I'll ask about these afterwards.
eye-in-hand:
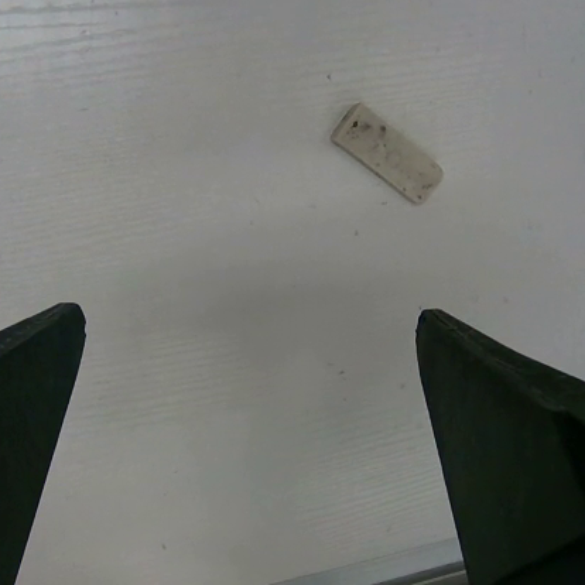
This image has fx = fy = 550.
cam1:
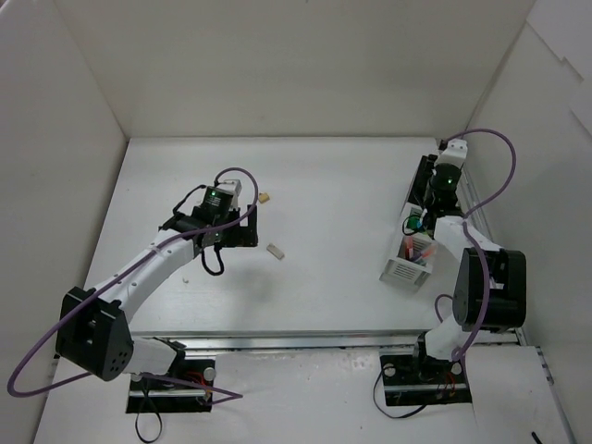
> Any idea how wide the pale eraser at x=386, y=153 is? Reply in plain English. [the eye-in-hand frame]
roughly 22 millimetres
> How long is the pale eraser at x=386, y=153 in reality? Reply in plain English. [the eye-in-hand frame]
56 millimetres.
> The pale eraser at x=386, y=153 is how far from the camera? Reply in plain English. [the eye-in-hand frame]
Looks like 254 millimetres.
